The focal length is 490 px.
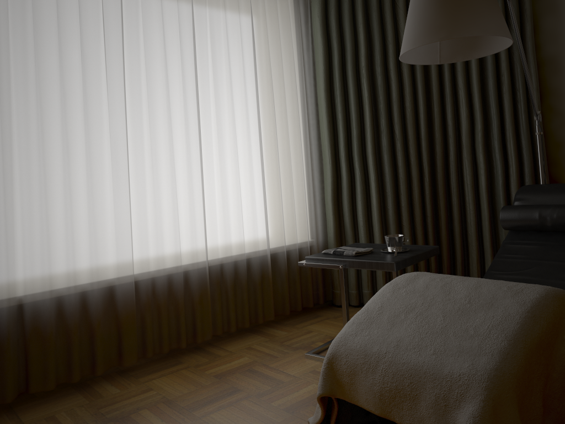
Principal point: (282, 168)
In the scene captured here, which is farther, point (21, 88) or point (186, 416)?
point (21, 88)

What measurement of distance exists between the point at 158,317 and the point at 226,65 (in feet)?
5.02

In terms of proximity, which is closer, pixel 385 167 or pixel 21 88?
pixel 21 88

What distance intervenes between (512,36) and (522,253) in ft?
5.53

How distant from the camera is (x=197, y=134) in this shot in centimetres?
285

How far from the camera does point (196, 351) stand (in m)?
2.72

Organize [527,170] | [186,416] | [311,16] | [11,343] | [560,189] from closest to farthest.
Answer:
[186,416] < [11,343] < [560,189] < [527,170] < [311,16]

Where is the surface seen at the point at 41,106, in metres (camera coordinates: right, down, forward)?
(-1.13, -0.29, 2.30)

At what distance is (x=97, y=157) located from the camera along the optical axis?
8.13 feet

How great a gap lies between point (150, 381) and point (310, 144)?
1.82 m

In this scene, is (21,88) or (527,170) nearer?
(21,88)

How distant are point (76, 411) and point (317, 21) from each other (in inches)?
107

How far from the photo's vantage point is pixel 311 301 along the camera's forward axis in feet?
10.9

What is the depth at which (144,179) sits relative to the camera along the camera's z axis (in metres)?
2.62

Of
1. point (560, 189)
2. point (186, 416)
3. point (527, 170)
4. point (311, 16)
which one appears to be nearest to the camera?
point (186, 416)

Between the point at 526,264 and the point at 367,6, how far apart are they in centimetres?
204

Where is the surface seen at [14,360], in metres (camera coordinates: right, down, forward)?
(-1.19, 0.85, 2.17)

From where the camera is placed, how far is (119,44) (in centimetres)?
256

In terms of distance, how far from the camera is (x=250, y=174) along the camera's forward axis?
307 cm

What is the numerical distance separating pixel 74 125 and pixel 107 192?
1.23 feet

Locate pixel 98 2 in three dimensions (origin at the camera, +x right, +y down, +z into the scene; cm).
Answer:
(-95, -86, 253)

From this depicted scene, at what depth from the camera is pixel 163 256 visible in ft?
8.71

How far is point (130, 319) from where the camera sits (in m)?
2.50
